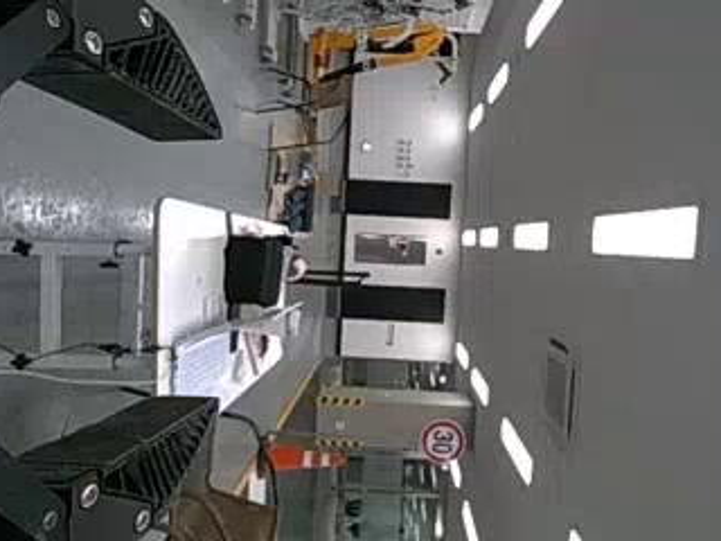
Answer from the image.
**Estimate the distance from the camera to the spot at x=390, y=107. Use metres. Format: JSON**
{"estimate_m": 9.96}

**Please identify which of the spot at x=285, y=418 and the spot at x=138, y=269 is nearest the camera. Format: JSON**
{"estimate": "spot at x=138, y=269"}

**Where along the depth axis is the spot at x=361, y=375, counting from the camera in metres? Format: JSON**
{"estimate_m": 10.21}

**What's the range from the camera to the spot at x=444, y=429 in metres? Format: JSON**
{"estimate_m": 4.79}

**What's the as-the-crow-flies distance from the spot at x=138, y=269 to the spot at x=361, y=375 in metres? Format: JSON**
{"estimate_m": 8.33}

